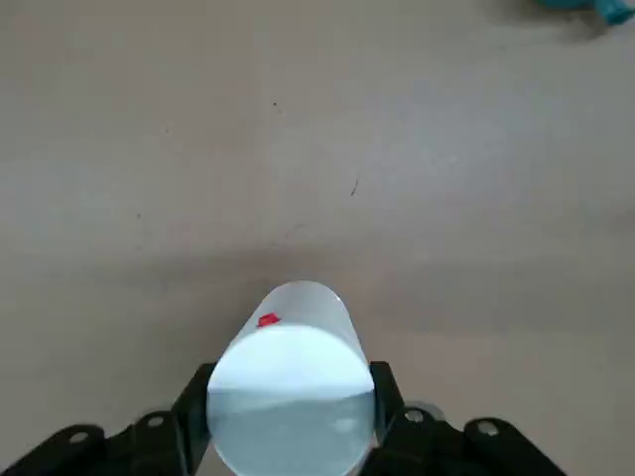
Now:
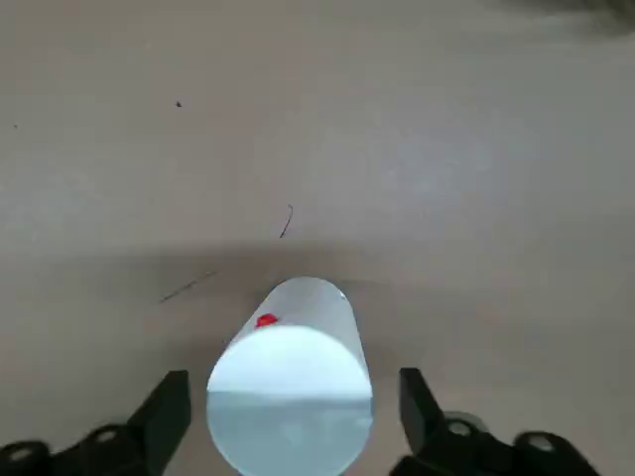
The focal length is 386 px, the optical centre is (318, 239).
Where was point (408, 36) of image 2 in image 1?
[437, 47]
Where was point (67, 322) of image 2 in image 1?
[198, 263]
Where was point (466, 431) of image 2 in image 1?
on the gripper
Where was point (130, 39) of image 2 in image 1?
[238, 57]
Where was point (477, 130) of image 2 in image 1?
[489, 112]
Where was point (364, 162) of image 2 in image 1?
[409, 138]
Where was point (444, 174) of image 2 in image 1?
[466, 144]
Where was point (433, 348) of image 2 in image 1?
[461, 270]
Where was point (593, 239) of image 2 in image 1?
[574, 187]
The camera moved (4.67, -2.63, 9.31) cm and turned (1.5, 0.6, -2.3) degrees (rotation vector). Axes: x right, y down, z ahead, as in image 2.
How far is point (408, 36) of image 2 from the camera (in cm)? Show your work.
In image 1: (437, 47)
Lens distortion: small
Without the rotation = (437, 47) rotated by (-1.5, -0.6, 2.3) degrees = (438, 65)
Shift in x = 438 - 408 = 30 px
Pixels from centre = 438 - 318 = 120 px
Depth = (focal length * move right - pixels from centre * move ahead) / shift = (386 * 4.67 - 120 * 9.31) / 30 = (1802.62 - 1117.2) / 30 = 685.42 / 30 = 22.8 cm
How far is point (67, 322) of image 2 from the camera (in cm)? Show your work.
In image 1: (198, 263)
Lens distortion: small
Without the rotation = (198, 263) rotated by (-1.5, -0.6, 2.3) degrees = (192, 268)
Shift in x = 192 - 67 = 125 px
Pixels from centre = 192 - 318 = -126 px
Depth = (focal length * move right - pixels from centre * move ahead) / shift = (386 * 4.67 - (-126) * 9.31) / 125 = (1802.62 - (-1173.06)) / 125 = 2975.68 / 125 = 23.8 cm
